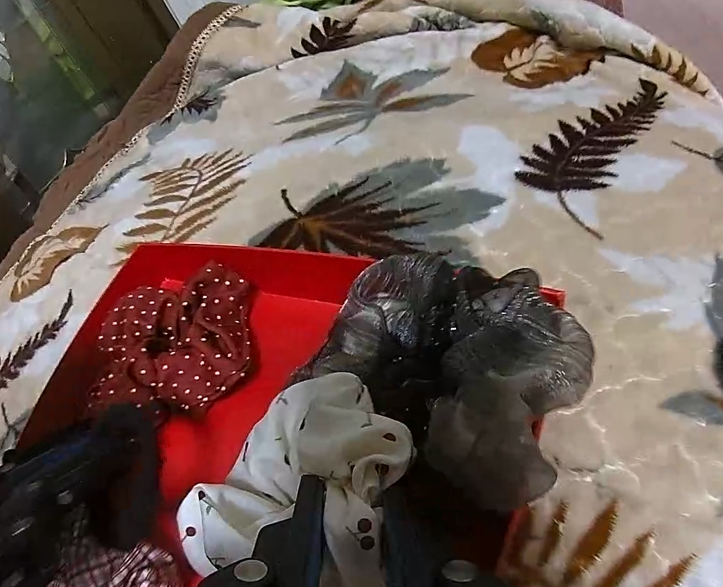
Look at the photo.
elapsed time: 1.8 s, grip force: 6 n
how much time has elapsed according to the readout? the elapsed time is 1.8 s.
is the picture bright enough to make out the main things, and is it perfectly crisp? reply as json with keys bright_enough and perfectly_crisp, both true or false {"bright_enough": true, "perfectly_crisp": false}
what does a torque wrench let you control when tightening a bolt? how much torque is applied
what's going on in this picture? a gripper is reaching in at a cream scrunchie in a red box that also holds a dark red dotted one and a sheer grey one, all on a leaf-print blanket.
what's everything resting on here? it's all on a soft beige blanket with a leaf print.
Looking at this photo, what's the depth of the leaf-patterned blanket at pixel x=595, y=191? ~9 inches.
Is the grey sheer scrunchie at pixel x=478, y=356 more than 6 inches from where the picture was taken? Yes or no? No.
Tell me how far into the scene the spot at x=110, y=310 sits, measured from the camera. ~9 inches.
